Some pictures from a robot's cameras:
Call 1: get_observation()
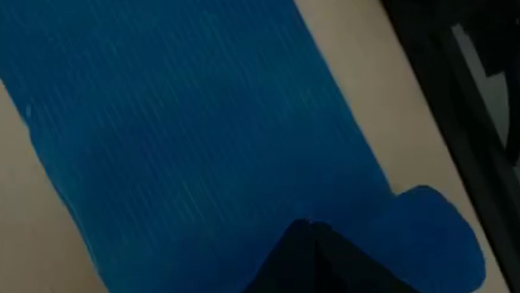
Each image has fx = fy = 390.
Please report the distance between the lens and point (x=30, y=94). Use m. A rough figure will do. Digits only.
0.13
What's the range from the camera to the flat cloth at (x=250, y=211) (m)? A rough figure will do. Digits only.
0.13
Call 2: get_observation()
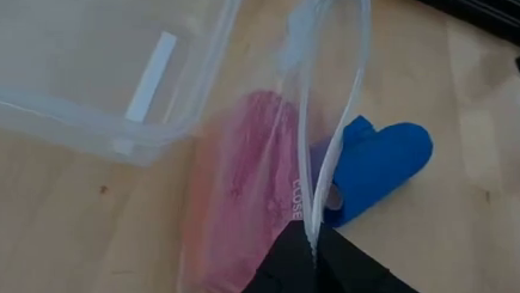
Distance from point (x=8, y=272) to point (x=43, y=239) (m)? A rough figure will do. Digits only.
0.02
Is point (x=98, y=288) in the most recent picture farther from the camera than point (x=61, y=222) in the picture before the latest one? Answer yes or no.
Yes.
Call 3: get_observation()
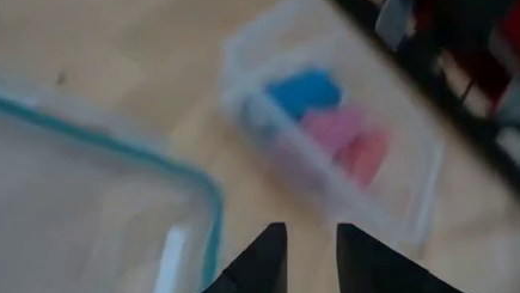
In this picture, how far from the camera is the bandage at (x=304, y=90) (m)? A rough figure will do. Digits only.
0.37
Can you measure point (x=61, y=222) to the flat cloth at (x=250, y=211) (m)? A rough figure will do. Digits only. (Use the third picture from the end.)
0.06
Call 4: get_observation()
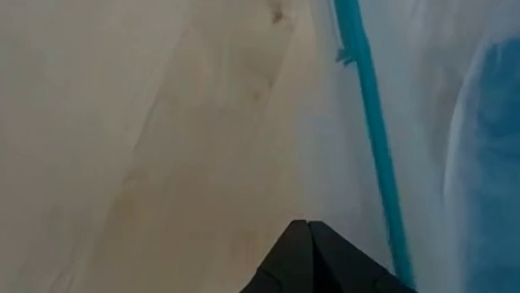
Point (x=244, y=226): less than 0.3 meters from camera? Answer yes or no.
Yes.
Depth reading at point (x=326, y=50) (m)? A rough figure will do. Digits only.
0.16
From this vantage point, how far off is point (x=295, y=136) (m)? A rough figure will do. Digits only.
0.16
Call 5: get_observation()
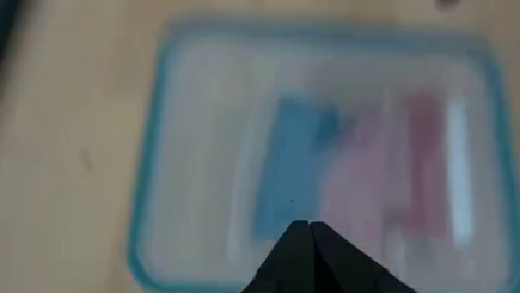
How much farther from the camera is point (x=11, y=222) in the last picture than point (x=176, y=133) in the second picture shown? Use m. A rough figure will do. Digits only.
0.09
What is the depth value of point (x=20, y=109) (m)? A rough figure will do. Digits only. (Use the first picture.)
0.13
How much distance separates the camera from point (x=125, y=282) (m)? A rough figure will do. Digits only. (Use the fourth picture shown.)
0.14
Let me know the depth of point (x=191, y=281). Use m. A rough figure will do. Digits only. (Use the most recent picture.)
0.27
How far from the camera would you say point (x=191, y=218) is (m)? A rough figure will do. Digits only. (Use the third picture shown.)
0.28
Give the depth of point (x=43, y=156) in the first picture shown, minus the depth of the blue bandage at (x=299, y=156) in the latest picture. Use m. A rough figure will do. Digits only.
-0.17
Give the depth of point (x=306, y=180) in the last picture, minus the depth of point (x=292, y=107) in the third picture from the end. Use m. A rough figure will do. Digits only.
-0.06
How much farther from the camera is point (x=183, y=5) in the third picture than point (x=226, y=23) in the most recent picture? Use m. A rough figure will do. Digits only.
0.05
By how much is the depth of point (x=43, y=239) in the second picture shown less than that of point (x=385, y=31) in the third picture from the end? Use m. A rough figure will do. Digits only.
0.38
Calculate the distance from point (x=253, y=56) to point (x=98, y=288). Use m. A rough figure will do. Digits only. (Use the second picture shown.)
0.22
